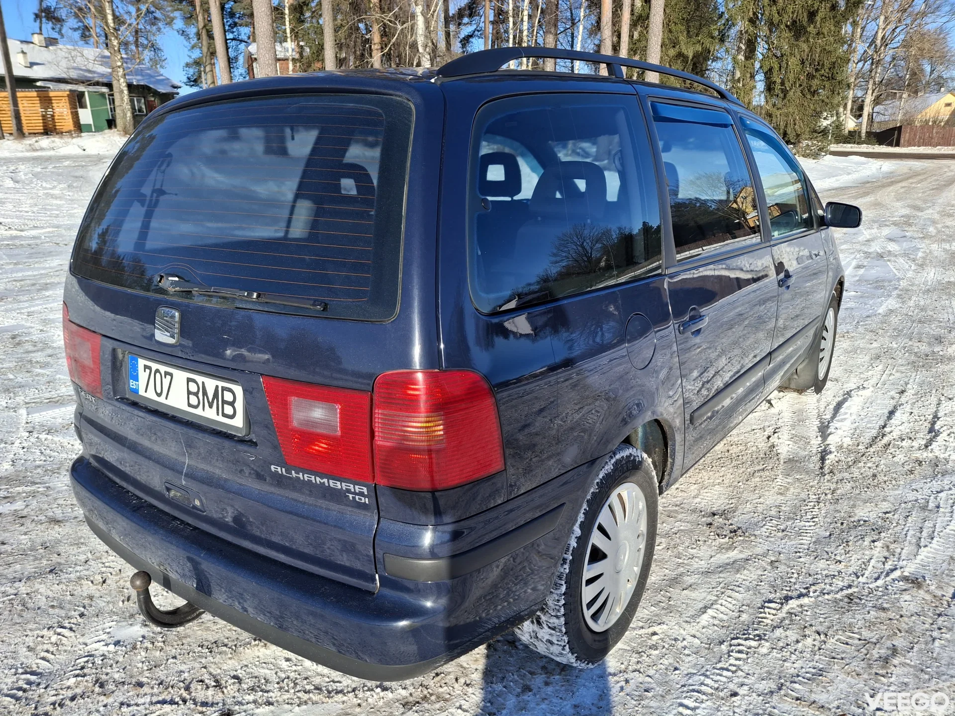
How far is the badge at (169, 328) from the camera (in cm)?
170.3
